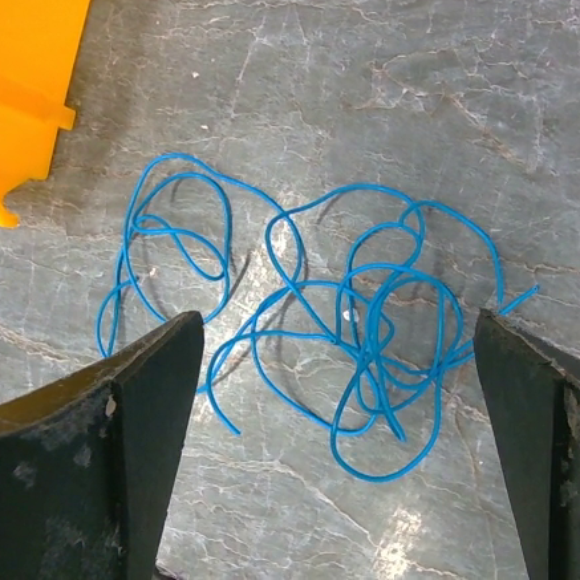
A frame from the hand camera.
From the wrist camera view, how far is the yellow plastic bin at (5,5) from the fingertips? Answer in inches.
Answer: The separation between the fingertips and the yellow plastic bin at (5,5) measures 7.4 in.
